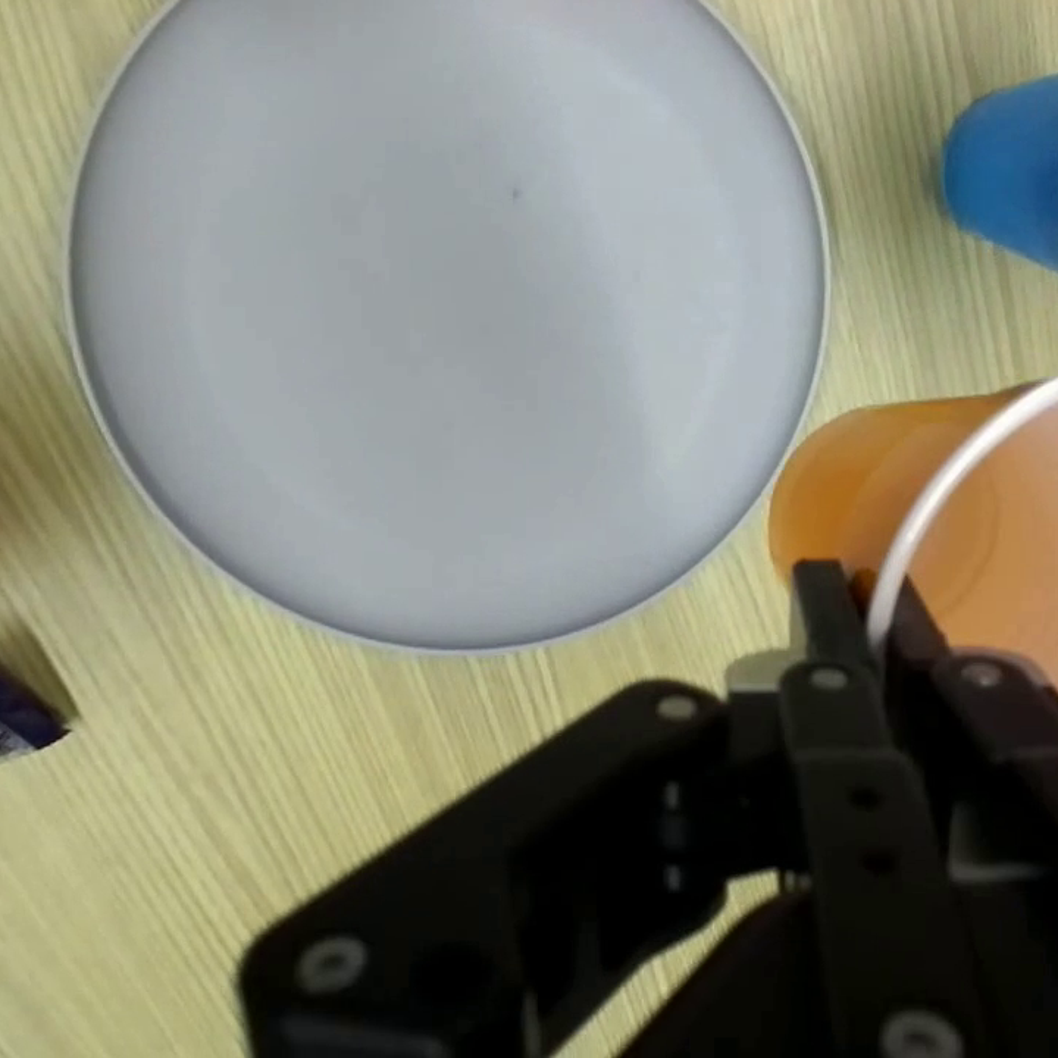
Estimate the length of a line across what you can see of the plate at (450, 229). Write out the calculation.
Real size ≈ 27.0 cm
Edges: (71, 325), (823, 325)
Size in pixels = 823 − 71 = 752 px
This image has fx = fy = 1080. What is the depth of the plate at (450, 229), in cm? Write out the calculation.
Depth = focal length × real size / size in pixels = 1080 × 27.0 / 752 = 38.8 cm
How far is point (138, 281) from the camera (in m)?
0.37
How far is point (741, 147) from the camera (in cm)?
39.4
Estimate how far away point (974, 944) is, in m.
0.09
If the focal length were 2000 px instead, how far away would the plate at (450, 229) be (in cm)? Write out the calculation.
Depth = focal length × real size / size in pixels = 2000 × 27.0 / 752 = 71.8 cm
